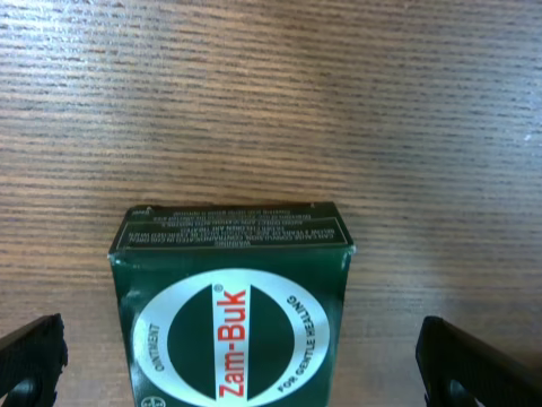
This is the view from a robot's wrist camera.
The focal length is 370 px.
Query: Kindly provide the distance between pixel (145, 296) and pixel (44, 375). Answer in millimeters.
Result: 29 mm
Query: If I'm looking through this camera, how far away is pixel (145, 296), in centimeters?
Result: 9.3 cm
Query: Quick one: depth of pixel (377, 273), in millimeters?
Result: 134 mm
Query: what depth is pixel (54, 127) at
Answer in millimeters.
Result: 100 mm
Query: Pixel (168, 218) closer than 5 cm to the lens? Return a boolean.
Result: false
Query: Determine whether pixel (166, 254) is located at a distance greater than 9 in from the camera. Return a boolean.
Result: false
